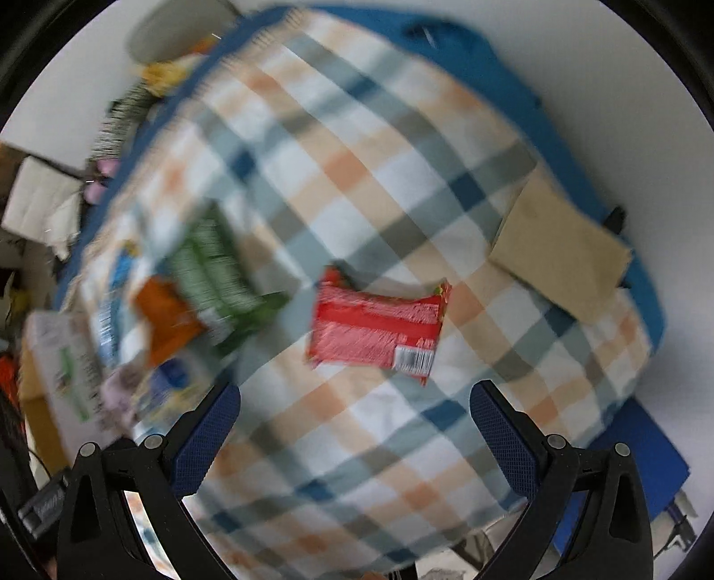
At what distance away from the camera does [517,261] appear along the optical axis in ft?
0.645

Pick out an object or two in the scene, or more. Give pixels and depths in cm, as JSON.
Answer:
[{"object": "red packet", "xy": [379, 326], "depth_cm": 19.9}, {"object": "brown card", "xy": [562, 259], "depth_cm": 18.4}, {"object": "green pouch", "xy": [209, 272], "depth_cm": 19.8}]

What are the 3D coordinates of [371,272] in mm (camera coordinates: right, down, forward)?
(13, -24, 218)

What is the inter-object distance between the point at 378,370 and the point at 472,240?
13.2 centimetres

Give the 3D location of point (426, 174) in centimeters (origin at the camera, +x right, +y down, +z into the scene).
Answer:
(5.9, -10.5, 20.3)

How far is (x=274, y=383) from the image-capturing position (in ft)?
0.750

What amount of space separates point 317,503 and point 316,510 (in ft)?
0.038

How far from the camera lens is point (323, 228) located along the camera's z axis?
0.221 metres

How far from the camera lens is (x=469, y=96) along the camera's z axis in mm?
180

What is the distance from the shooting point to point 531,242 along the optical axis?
192 mm

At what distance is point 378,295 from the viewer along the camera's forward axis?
8.35 inches

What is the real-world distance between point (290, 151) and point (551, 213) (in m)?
0.236

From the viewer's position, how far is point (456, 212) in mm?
206

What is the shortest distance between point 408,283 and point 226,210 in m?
0.173

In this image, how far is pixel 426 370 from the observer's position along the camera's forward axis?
0.657ft
